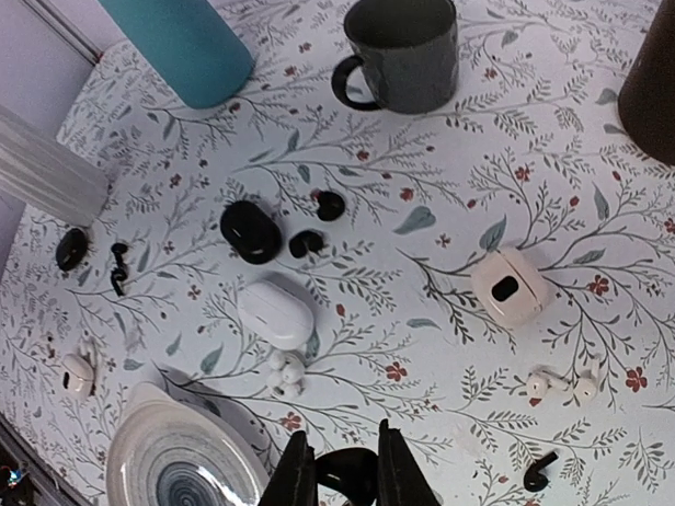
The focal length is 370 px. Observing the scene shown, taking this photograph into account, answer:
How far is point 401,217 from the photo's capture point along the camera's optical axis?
288 mm

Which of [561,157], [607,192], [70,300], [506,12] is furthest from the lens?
[70,300]

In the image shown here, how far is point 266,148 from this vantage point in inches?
13.90

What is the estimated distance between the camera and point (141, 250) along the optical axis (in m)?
0.36

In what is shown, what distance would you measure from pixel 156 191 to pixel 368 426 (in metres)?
0.33

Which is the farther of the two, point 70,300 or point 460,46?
point 70,300

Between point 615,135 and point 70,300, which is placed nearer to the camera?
point 615,135

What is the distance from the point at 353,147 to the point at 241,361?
207 millimetres

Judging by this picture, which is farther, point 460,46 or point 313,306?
point 460,46

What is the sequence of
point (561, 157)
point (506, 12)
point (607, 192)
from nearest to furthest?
point (607, 192)
point (561, 157)
point (506, 12)

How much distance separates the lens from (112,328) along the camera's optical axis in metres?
0.34

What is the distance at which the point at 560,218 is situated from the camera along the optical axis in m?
0.25

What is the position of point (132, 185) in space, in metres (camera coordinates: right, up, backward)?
(-0.250, 0.082, -0.404)

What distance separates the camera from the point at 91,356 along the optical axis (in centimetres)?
34.2

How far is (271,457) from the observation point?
10.12 inches

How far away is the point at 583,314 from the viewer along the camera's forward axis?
223 mm

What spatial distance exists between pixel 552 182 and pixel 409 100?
5.36 inches

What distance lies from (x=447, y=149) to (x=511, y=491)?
0.878ft

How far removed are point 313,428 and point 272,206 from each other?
0.624 ft

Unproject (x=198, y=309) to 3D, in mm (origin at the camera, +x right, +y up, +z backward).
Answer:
(-124, -50, -318)

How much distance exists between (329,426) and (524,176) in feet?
0.80

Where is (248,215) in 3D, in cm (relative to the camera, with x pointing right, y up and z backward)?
(-7.5, 3.2, -30.7)

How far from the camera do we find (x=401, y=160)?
304 millimetres
